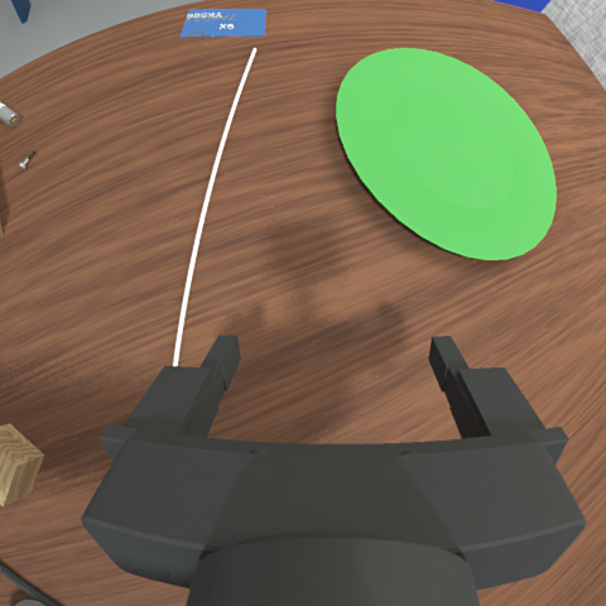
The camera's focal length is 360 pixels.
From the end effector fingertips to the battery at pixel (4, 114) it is 0.370 metres.
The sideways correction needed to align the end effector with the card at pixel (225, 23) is 0.114 metres left.
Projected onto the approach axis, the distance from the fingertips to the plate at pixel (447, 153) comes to 0.207 metres.
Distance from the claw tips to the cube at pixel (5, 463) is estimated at 0.229 metres.
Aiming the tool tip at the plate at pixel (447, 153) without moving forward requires 0.103 metres right and 0.082 metres up.
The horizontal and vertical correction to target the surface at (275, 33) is 0.061 metres left and 0.211 metres up.
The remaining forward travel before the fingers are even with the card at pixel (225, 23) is 0.247 metres.
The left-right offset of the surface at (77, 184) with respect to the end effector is 0.205 metres left.
